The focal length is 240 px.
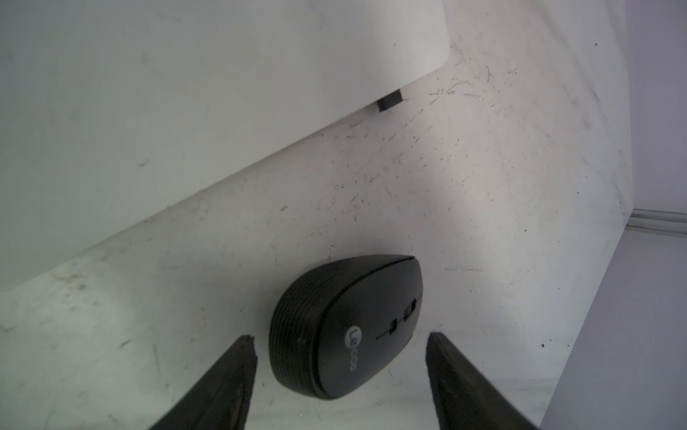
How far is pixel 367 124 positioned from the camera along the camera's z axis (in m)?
0.133

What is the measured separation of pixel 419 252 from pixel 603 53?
13.96 inches

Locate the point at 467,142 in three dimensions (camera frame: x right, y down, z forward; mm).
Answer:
(96, -47, 180)

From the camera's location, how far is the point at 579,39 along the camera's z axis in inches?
9.98

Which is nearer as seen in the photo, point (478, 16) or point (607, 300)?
point (478, 16)

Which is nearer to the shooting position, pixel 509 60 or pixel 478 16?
pixel 478 16

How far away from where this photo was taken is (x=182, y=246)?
0.096 metres

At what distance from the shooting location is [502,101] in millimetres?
197

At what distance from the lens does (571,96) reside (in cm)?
26.2

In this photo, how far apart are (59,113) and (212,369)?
0.265ft

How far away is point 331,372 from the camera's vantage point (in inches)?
4.06

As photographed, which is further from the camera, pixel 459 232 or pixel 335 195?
pixel 459 232

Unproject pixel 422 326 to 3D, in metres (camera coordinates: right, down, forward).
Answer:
(0.063, 0.082, 0.182)

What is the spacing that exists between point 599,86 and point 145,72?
45.6cm

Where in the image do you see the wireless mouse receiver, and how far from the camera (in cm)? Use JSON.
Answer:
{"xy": [389, 101], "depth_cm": 12.9}

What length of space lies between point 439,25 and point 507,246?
0.195 m

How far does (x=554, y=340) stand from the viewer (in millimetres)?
338

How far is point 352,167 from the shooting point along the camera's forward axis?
0.431ft

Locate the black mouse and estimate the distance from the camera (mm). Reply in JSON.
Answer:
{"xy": [346, 326], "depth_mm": 105}
